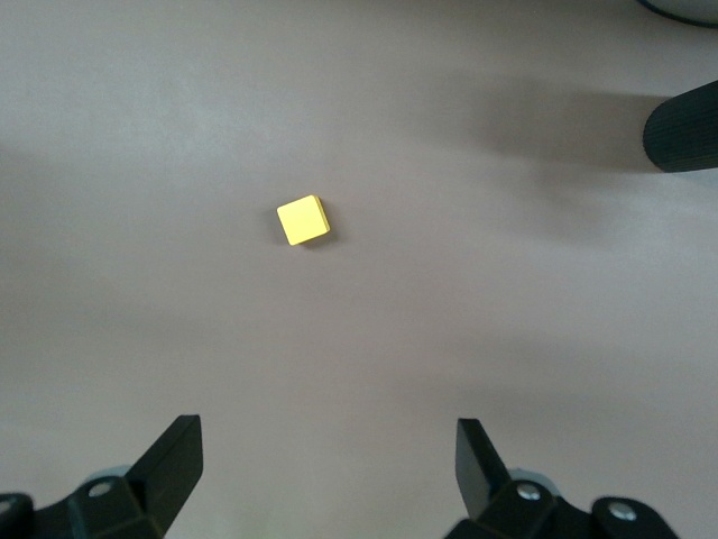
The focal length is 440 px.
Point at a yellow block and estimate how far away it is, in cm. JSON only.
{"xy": [303, 219], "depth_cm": 53.2}
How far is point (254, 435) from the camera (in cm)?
62.6
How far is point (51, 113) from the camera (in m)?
0.569
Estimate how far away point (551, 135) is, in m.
0.558
